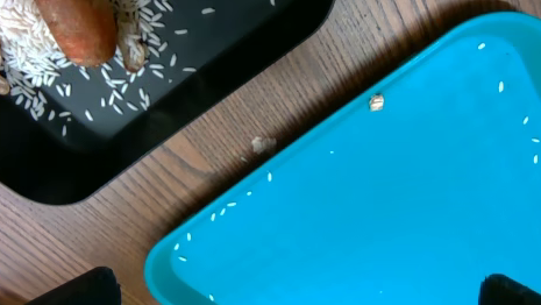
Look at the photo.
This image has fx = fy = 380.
how far is the spot at (x=450, y=0) from the spot at (x=457, y=186) in real life
In mm, please.
125 mm.
Depth to the spot at (x=483, y=197), please. In mm, please.
259 mm.
Is the spot at (x=207, y=221) further away from the camera than the spot at (x=31, y=32)? Yes or no?
Yes.
how far is the spot at (x=207, y=221) from the spot at (x=31, y=32) in real life
In mm, please.
144 mm.
